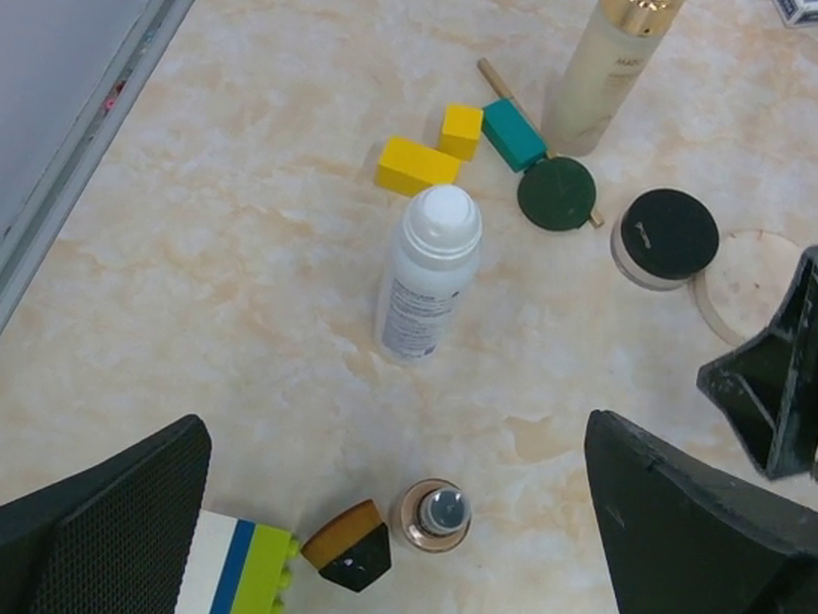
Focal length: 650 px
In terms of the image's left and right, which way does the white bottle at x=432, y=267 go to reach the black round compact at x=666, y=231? right
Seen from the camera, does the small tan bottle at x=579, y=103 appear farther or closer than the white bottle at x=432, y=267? farther
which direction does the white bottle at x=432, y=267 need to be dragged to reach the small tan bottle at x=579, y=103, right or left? right
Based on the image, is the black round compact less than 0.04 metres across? No
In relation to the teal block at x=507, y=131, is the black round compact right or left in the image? right
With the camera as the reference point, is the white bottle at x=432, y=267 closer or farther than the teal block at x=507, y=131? closer
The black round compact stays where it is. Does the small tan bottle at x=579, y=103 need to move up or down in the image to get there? down
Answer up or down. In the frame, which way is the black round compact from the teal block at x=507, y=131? down
